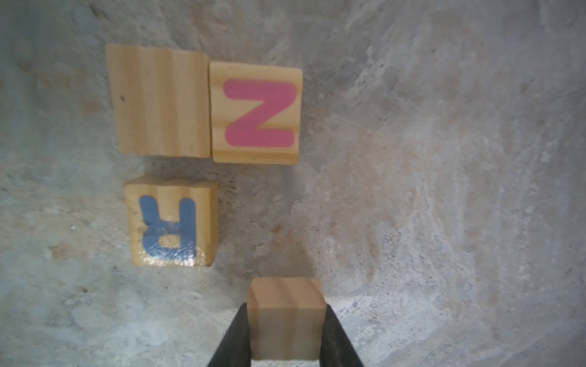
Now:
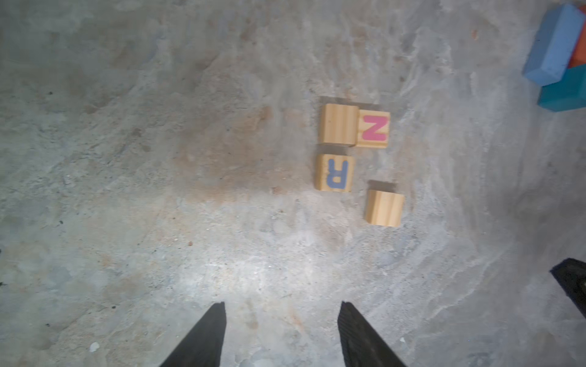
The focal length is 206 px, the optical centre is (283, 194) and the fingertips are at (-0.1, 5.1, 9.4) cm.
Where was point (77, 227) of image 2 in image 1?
out of view
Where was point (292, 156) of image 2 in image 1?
[82, 180]
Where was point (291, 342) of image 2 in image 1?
out of view
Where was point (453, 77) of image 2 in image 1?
out of view
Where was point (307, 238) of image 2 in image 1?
[152, 332]
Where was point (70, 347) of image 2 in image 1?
out of view
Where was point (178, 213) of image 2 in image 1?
out of view
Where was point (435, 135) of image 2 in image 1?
[433, 126]
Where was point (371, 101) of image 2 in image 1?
[269, 40]
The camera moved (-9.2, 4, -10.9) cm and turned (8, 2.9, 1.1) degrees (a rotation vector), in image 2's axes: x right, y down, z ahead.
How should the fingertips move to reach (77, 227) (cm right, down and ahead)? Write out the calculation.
Match in image 1: out of view, so can't triangulate
Depth ≈ 16.5 cm
Right of the camera ≈ -16.6 cm
Down from the camera ≈ 2.4 cm
Offset = (right, down, depth) - fingertips = (-16.6, 2.4, 16.5) - (-0.1, 5.1, 9.4) = (-16.5, -2.7, 7.1) cm
Between the fingers? no
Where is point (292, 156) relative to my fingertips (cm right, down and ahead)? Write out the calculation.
Match in image 1: (82, 180)
Lens distortion: small
Corrected for the turn = (82, 180) rotated by (-8, -2.9, -1.1) degrees = (60, 213)
Shift in x = 60 - 292 = -232 px
Pixels from centre = 60 - 283 = -223 px
Depth = (focal length * move right - pixels from centre * move ahead) / shift = (206 * (-9.2) - (-223) * (-10.9)) / (-232) = (-1895.2 - 2430.7) / (-232) = -4325.9 / (-232) = 18.6 cm
Right of the camera = (x - centre x) * depth / focal length = (292 - 283) * 18.6 / 206 = 0.8 cm
Down from the camera = (y - centre y) * depth / focal length = (156 - 194) * 18.6 / 206 = -3.4 cm
Offset = (right, down, depth) - fingertips = (0.8, -3.4, 18.6) - (-0.1, 5.1, 9.4) = (0.9, -8.5, 9.2) cm
Between the fingers? no
